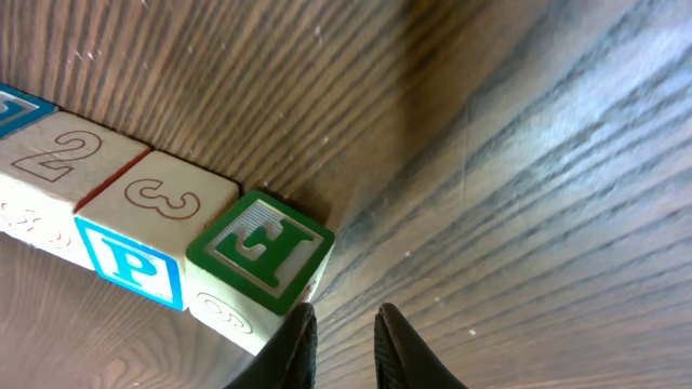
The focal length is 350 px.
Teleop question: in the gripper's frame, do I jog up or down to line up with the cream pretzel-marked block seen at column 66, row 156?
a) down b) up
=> b) up
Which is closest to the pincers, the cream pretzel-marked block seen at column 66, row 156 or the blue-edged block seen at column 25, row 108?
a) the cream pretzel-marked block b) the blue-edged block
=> a) the cream pretzel-marked block
